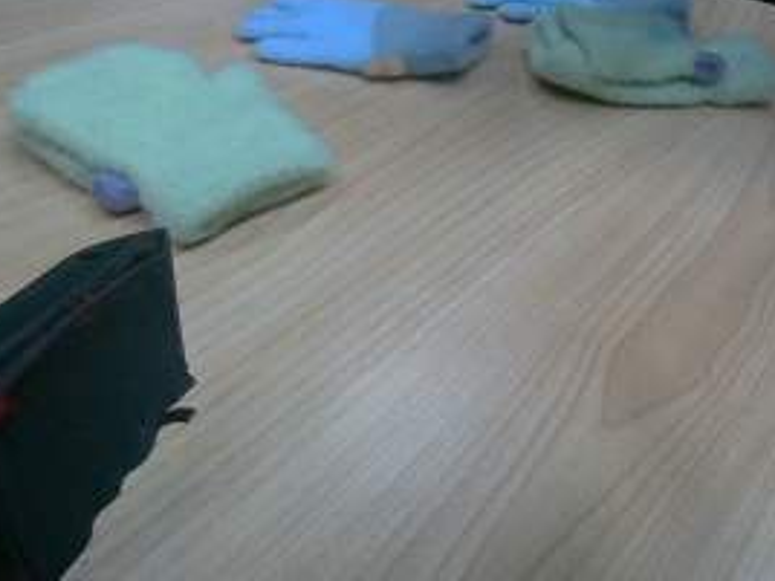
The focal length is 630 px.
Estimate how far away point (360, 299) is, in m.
0.18
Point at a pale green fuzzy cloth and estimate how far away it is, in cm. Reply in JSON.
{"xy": [128, 111], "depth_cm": 22.1}
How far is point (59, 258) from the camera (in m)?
0.19
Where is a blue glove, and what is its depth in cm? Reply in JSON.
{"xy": [371, 39], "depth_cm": 30.6}
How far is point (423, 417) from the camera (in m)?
0.15
